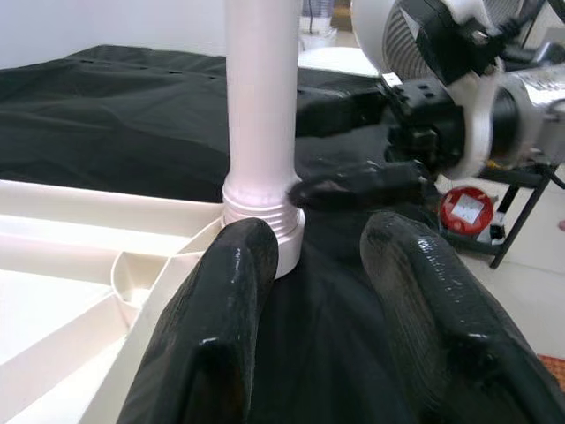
Input: Tell me which of the spot at pixel (328, 390) and the spot at pixel (318, 111) sits nearer to the lens.
Output: the spot at pixel (328, 390)
Input: Tell me which of the spot at pixel (24, 258) and the spot at pixel (330, 186) sits nearer to the lens.
Output: the spot at pixel (330, 186)
Input: Tell me the distance from the camera to the spot at pixel (345, 97). [cm]
Output: 24 centimetres
